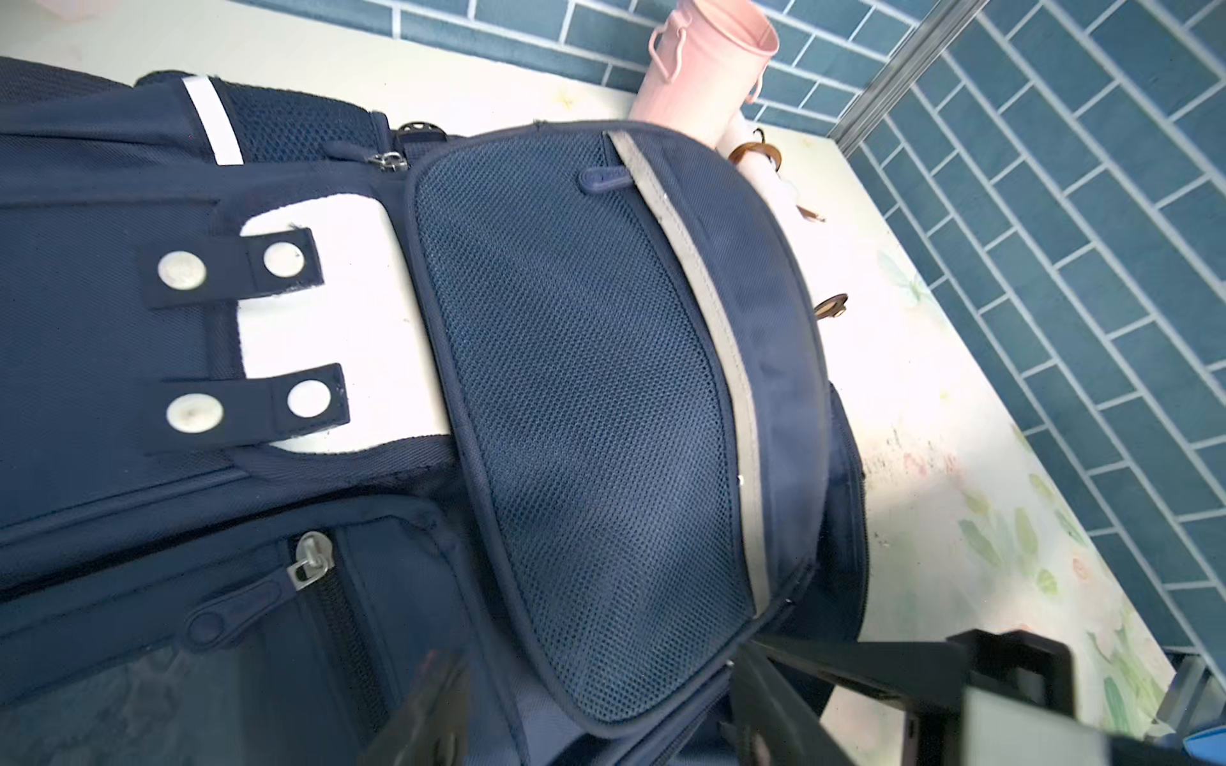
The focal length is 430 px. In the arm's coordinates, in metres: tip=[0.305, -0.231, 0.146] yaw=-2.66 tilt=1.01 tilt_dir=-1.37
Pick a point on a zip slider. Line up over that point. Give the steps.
Zip slider: pixel (219, 620)
Where the gripper would land: (520, 663)
Offset right in the picture ≈ -0.087 m
Offset up in the picture ≈ 0.011 m
Picture right, in the arm's axes = (cos(yaw), sin(yaw)) = (cos(-2.66), sin(-2.66)) = (-0.886, -0.463)
Picture up, in the arm's axes = (-sin(yaw), cos(yaw)) = (0.463, -0.886)
Move = offset right × picture right + offset up × picture up = -0.087 × (-0.886, -0.463) + 0.011 × (0.463, -0.886) = (0.082, 0.031) m
Target = tip + move = (0.305, -0.231) + (0.082, 0.031) = (0.387, -0.200) m
Length of the move = √(0.082² + 0.031²) = 0.088 m
Lined up before the move (within 0.02 m)? 0.088 ≥ 0.02, so no
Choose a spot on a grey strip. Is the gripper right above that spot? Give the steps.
Grey strip: pixel (658, 200)
Where the gripper would land: (520, 663)
Offset right in the picture ≈ 0.039 m
Offset up in the picture ≈ 0.178 m
Picture right, in the arm's axes = (cos(yaw), sin(yaw)) = (cos(-2.66), sin(-2.66)) = (-0.886, -0.463)
Picture up, in the arm's axes = (-sin(yaw), cos(yaw)) = (0.463, -0.886)
Move = offset right × picture right + offset up × picture up = 0.039 × (-0.886, -0.463) + 0.178 × (0.463, -0.886) = (0.048, -0.176) m
Target = tip + move = (0.305, -0.231) + (0.048, -0.176) = (0.353, -0.407) m
Length of the move = √(0.048² + (-0.176)²) = 0.182 m
Lined up (within 0.02 m)? 0.182 ≥ 0.02, so no
